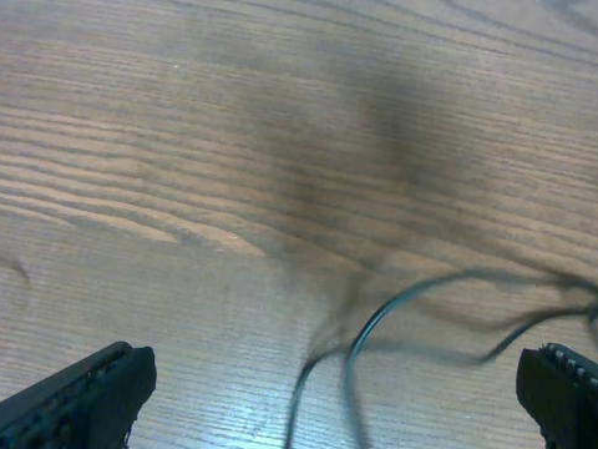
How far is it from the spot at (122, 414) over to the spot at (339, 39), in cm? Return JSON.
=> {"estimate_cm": 31.2}
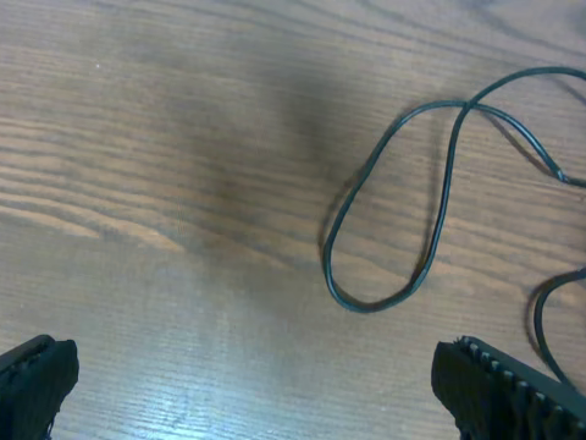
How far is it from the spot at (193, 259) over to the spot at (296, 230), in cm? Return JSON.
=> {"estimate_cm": 7.6}
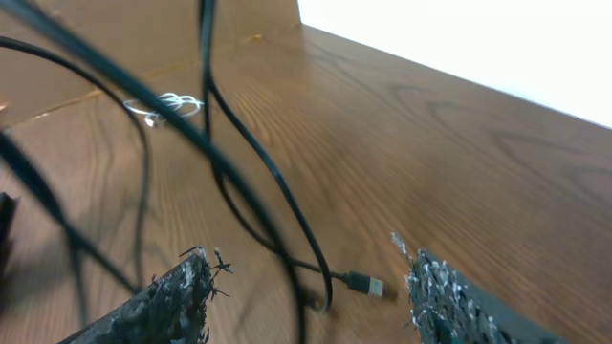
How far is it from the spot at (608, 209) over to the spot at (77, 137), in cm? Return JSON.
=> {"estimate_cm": 82.3}
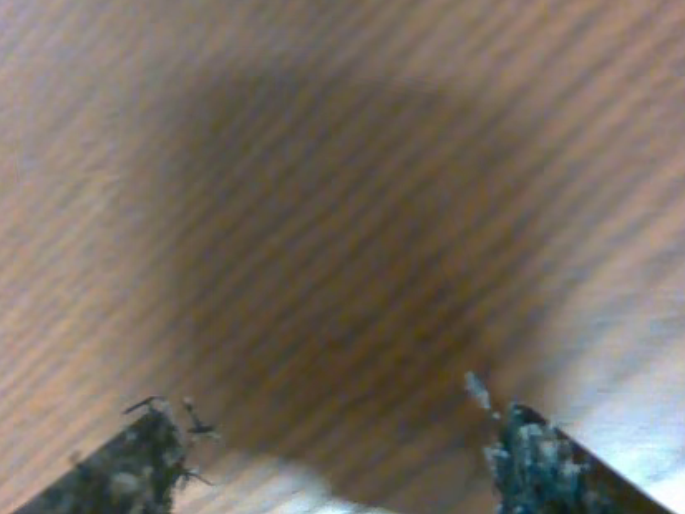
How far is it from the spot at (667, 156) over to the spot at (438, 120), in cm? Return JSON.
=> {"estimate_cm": 4.0}
